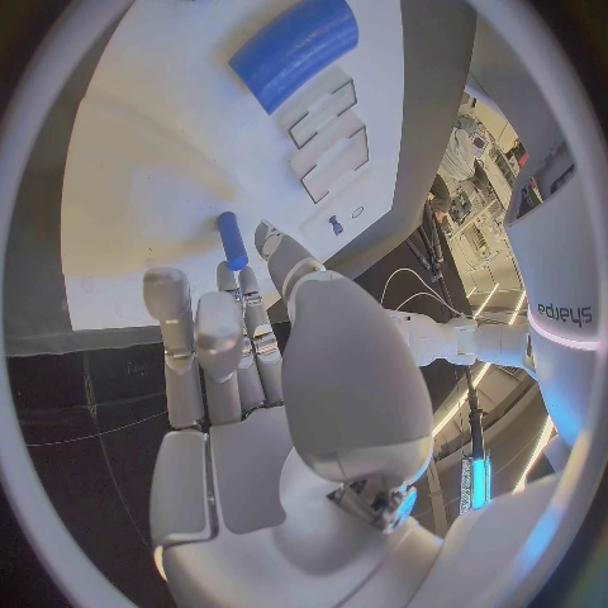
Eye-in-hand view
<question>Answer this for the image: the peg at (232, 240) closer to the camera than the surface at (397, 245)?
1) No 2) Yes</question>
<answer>2</answer>
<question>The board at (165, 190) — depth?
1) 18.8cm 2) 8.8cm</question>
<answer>2</answer>
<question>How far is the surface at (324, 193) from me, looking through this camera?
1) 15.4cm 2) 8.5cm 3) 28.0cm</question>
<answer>1</answer>
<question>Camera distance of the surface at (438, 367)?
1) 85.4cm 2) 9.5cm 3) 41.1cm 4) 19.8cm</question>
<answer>1</answer>
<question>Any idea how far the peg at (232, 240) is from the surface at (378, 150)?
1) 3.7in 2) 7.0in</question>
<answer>2</answer>
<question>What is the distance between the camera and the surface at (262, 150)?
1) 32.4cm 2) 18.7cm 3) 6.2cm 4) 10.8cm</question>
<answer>4</answer>
